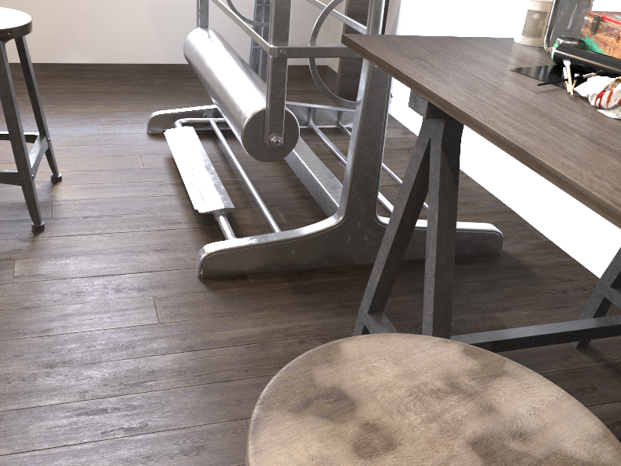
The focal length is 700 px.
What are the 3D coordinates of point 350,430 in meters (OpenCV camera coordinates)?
(0.03, 0.16, 0.57)

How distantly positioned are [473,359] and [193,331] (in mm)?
955

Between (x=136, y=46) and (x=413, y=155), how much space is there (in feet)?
8.56

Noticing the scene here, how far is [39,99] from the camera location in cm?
198

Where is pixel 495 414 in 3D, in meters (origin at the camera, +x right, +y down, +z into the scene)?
(0.16, 0.15, 0.60)

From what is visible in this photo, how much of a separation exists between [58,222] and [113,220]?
15 cm

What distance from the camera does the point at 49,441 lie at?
1.20m

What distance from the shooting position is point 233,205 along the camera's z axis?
192cm

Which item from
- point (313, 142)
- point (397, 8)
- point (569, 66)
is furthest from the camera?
point (397, 8)

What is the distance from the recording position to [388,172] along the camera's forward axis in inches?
95.5

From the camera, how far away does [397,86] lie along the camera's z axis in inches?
117

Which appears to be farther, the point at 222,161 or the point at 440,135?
the point at 222,161

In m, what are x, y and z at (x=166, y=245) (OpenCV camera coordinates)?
(-0.38, 0.03, 1.85)

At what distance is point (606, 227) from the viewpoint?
74.2 inches

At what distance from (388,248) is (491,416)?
62 cm

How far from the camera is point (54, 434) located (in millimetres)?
1219

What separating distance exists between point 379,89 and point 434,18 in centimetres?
117

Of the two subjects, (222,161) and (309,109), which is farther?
(309,109)

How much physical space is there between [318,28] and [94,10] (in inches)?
79.7

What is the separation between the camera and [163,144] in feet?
8.15

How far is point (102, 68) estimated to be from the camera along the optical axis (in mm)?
3281

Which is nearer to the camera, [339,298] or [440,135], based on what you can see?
[440,135]

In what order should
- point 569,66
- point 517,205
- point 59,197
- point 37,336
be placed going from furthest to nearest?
point 517,205, point 59,197, point 37,336, point 569,66
